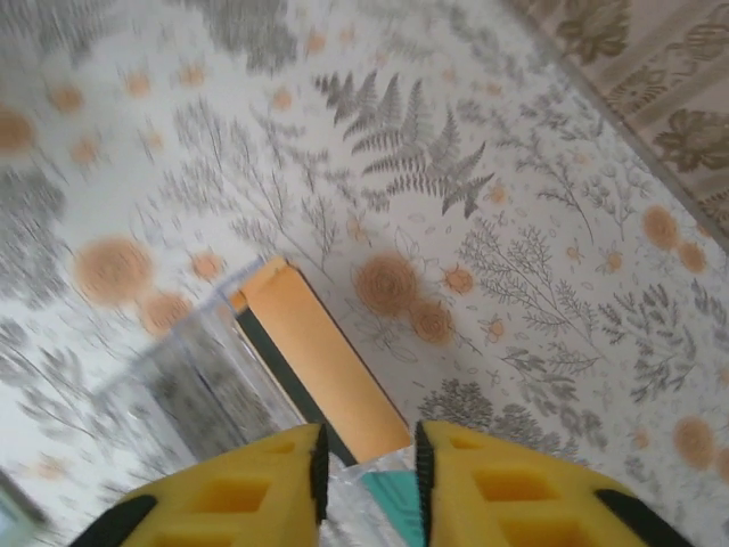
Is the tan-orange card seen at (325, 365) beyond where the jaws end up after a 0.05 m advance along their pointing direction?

Yes

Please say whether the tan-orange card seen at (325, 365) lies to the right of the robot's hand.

No

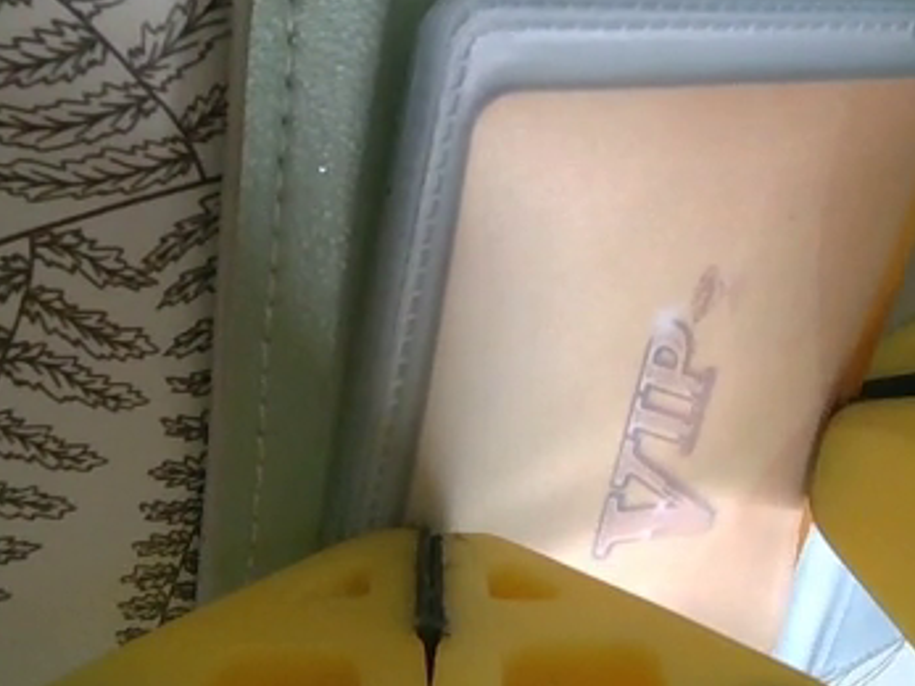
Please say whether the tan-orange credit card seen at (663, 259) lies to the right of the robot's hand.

Yes

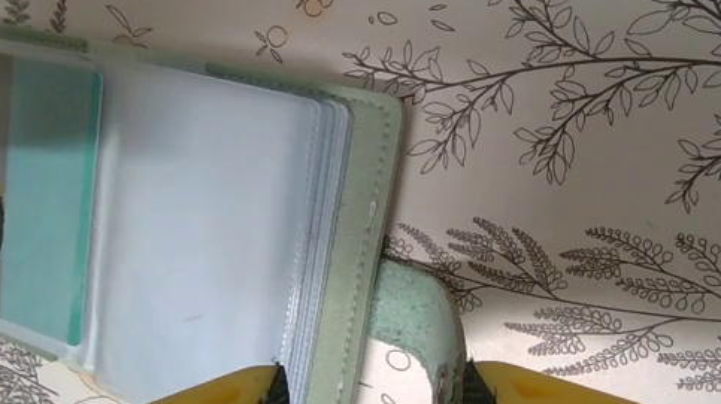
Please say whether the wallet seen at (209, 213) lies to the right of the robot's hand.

No

